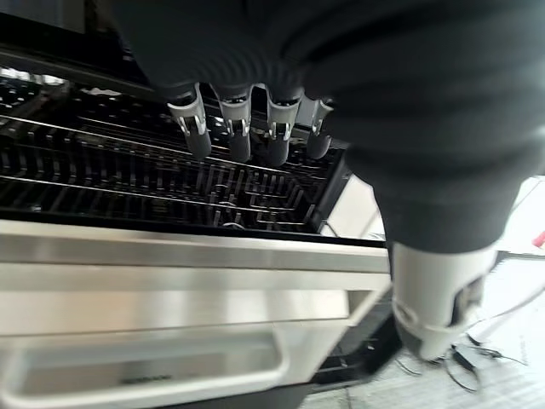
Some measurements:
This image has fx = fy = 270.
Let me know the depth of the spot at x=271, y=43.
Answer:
Approximately 0.062 m.
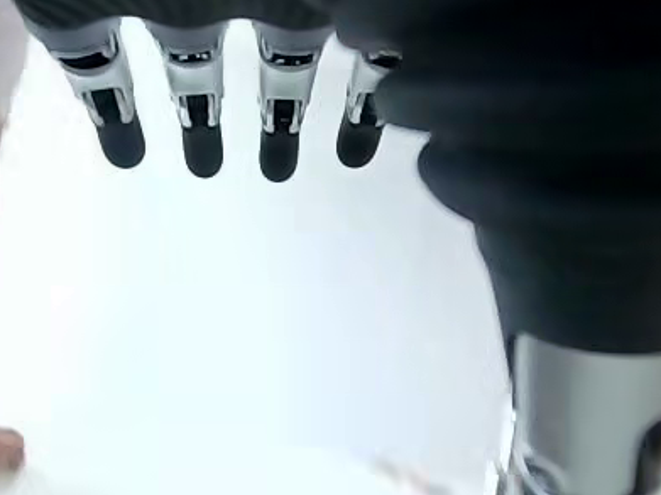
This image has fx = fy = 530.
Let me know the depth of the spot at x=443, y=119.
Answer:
Approximately 0.064 m.
